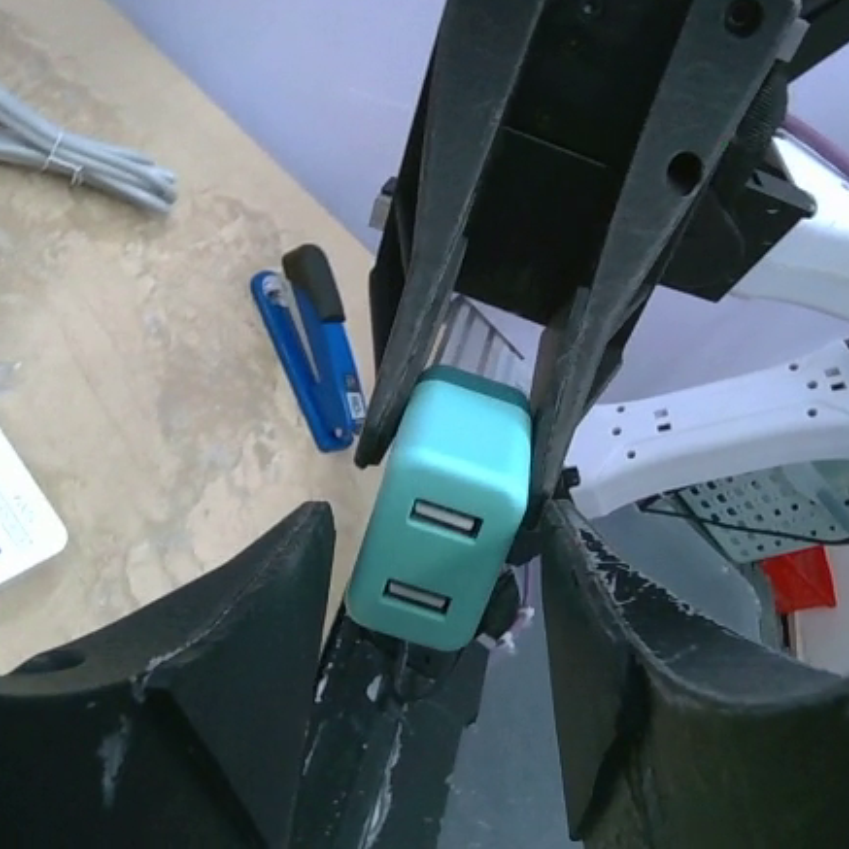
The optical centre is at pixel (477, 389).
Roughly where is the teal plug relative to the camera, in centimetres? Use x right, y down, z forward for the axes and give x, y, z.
(-0.4, 1.9, 13.1)

